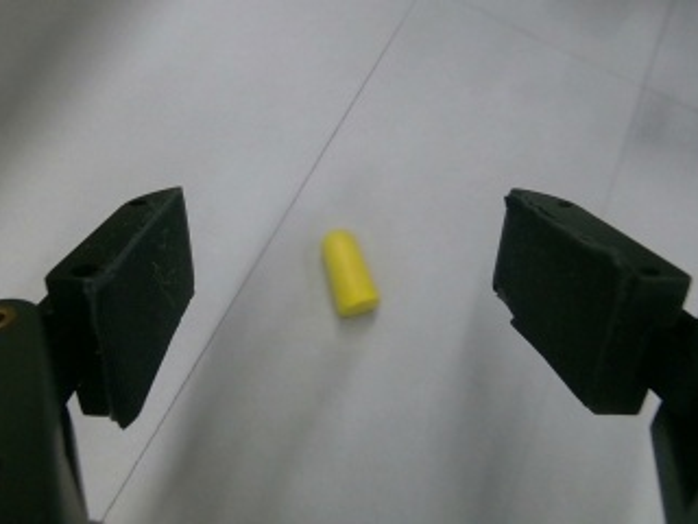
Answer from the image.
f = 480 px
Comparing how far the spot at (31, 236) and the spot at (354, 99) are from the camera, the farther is the spot at (354, 99).
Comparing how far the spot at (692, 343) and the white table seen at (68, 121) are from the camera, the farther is the white table seen at (68, 121).
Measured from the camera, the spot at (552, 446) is fourteen centimetres away.
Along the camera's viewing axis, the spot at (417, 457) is thirteen centimetres out.
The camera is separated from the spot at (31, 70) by fifteen centimetres.
